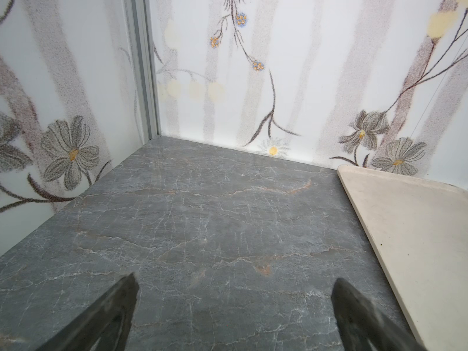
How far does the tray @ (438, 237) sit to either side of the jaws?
right: 31.6 cm
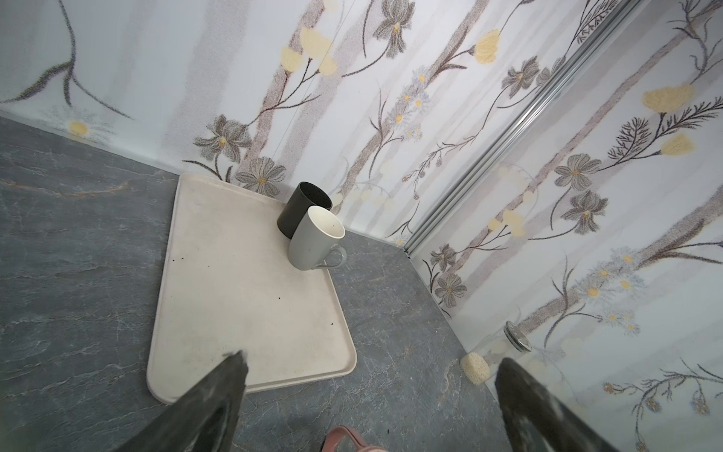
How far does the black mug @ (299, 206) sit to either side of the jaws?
left: 13.3 cm
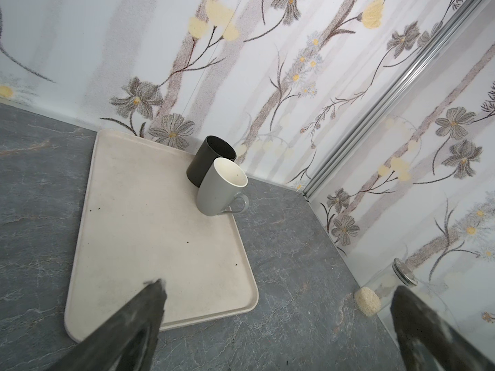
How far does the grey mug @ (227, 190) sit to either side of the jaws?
left: 9.3 cm
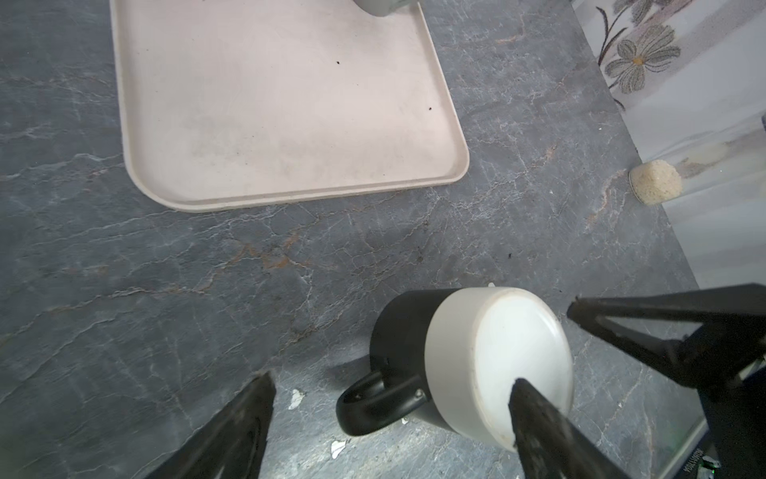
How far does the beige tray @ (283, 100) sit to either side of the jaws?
left: 8.7 cm
